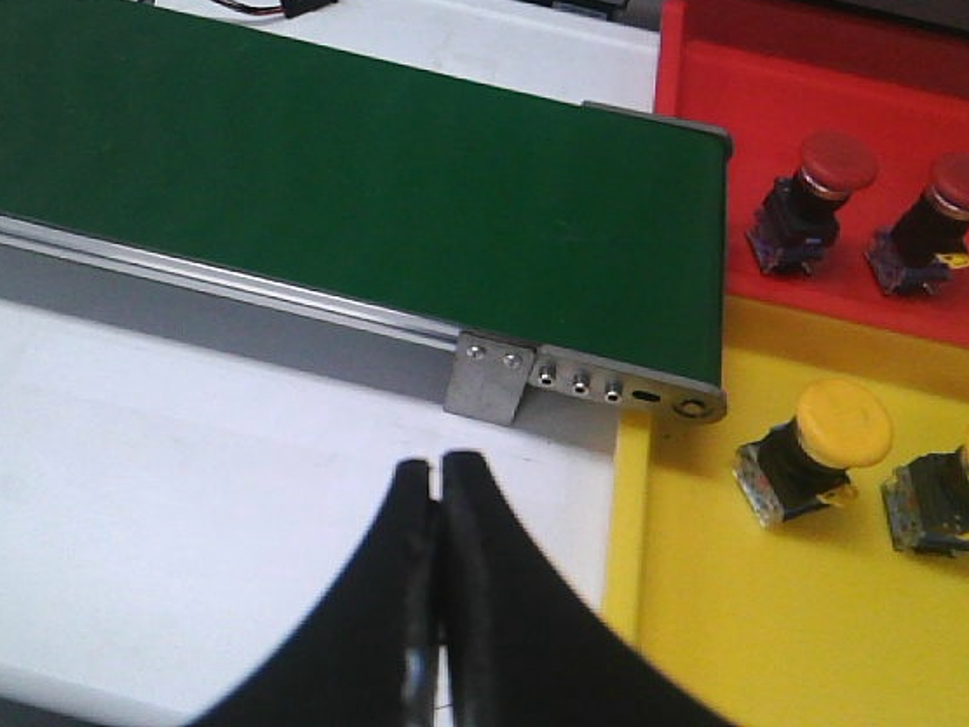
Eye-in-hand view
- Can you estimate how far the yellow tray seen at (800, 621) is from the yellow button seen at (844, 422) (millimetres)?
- 92 mm
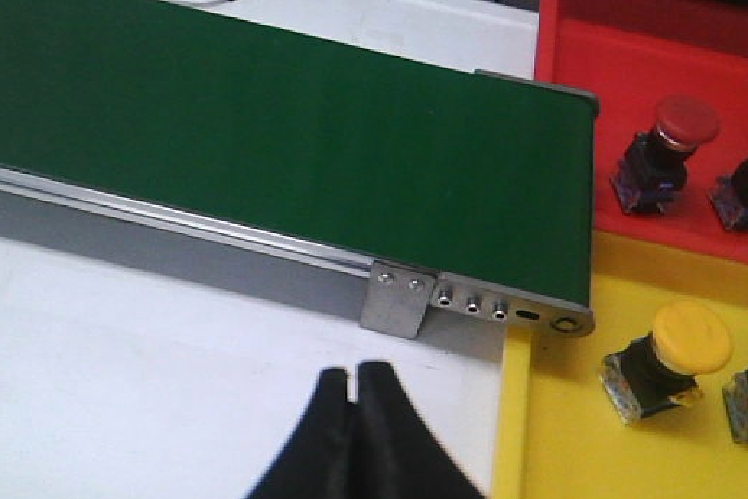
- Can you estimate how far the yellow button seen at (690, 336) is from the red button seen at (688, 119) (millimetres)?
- 146 mm
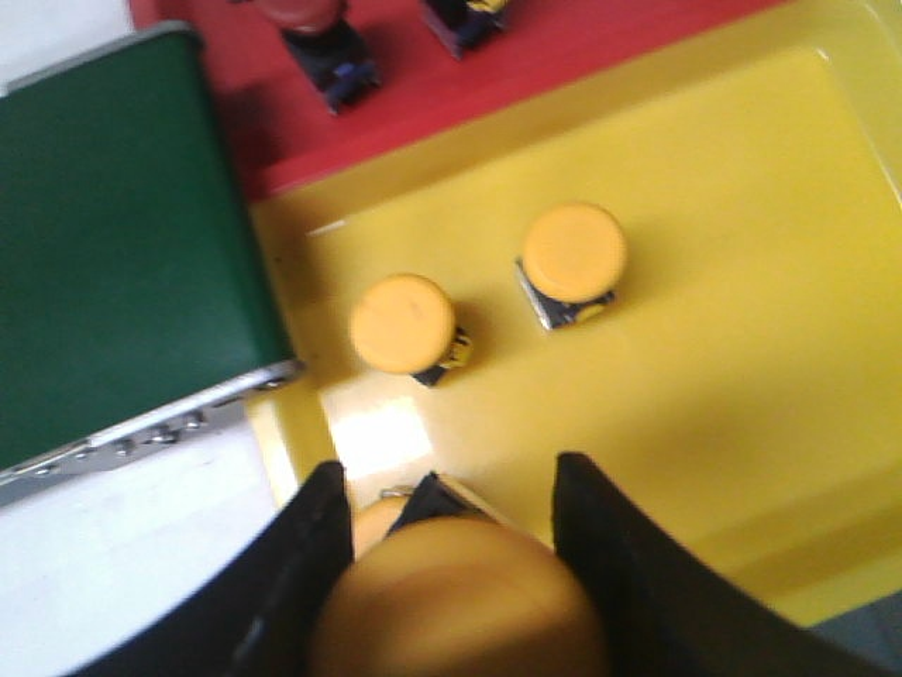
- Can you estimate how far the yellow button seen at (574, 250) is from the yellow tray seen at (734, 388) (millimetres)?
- 115 mm
